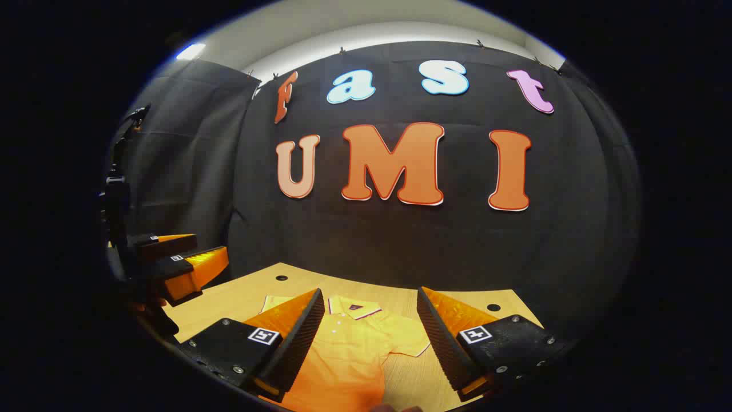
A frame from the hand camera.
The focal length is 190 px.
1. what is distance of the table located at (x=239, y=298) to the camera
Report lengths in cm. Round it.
45 cm.
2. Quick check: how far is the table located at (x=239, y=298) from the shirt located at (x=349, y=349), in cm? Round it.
About 42 cm apart.
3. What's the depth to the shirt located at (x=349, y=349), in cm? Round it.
It's roughly 31 cm from the lens.
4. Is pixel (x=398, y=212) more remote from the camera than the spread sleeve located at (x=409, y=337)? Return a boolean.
true
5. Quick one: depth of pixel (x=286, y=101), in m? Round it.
Approximately 0.72 m.
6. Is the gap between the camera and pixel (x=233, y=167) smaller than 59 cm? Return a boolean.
false
